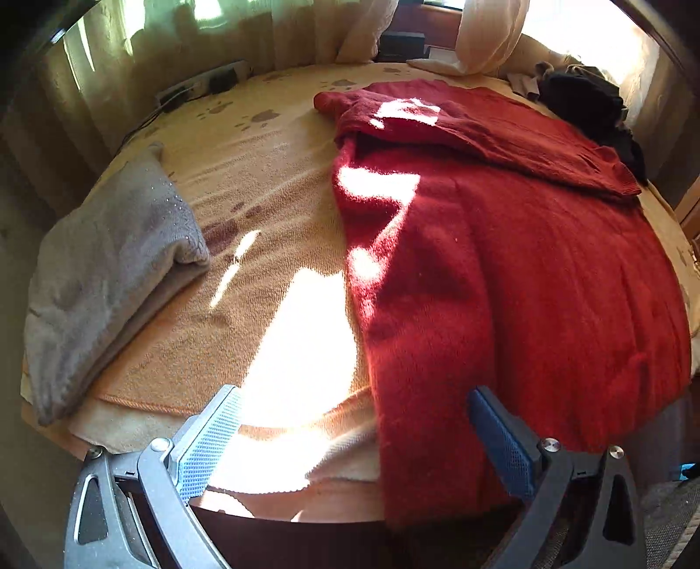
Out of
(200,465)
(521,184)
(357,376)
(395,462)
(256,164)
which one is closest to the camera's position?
(200,465)

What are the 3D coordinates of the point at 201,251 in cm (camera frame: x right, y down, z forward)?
(-10.1, -3.7, 15.9)

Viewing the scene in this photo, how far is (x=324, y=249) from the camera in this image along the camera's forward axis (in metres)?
0.174

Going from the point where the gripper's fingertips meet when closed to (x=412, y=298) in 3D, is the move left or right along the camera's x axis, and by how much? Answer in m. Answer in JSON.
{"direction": "right", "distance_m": 0.033}

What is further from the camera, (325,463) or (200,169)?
(200,169)

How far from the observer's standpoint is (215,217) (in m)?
0.195

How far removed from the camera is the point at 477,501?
0.096 metres

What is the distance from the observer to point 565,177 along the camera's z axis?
0.642ft

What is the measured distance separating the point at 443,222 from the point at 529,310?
7.9cm

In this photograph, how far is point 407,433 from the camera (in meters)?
0.112

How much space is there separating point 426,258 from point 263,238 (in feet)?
0.371

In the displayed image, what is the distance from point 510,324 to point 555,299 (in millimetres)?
46

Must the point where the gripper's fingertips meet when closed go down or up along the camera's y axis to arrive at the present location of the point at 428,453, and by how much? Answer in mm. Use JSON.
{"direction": "down", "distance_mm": 32}

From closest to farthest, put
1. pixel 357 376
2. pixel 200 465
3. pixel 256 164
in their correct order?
pixel 200 465 < pixel 357 376 < pixel 256 164

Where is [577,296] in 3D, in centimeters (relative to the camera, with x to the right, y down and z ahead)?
(15.5, -0.7, 13.9)

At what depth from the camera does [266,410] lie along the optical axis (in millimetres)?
130

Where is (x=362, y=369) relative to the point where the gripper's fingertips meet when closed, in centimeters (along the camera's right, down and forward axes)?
(0.6, -0.3, 0.5)

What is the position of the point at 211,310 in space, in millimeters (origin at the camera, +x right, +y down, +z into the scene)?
(-91, 2, 158)

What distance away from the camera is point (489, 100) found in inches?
11.47

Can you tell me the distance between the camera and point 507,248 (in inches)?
6.00

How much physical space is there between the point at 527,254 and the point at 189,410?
0.775 ft

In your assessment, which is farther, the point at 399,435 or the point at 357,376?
the point at 357,376

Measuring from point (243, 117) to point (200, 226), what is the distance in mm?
223

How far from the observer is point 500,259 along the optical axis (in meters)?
0.150

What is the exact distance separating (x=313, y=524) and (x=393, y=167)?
9.59 inches

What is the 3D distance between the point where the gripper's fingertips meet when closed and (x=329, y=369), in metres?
0.014
